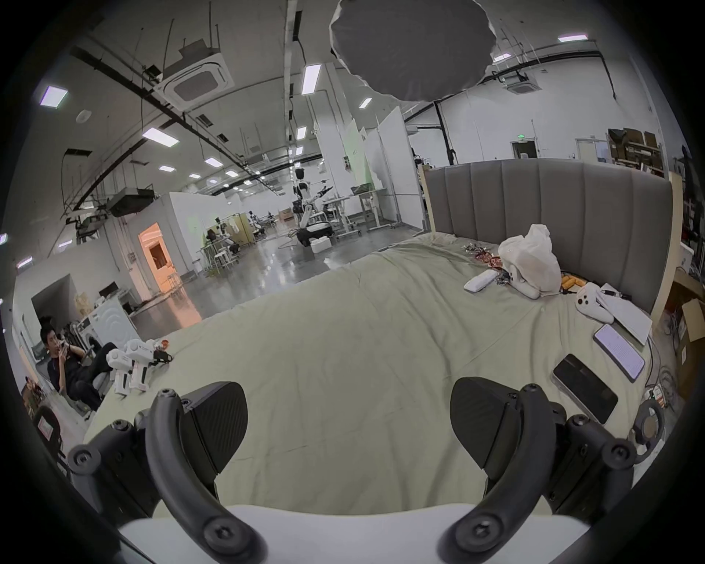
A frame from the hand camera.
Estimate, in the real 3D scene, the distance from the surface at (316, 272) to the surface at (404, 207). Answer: 1.71 m
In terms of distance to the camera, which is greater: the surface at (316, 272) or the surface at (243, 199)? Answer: the surface at (243, 199)
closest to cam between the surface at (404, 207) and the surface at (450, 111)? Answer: the surface at (404, 207)
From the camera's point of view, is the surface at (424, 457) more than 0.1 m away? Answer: yes
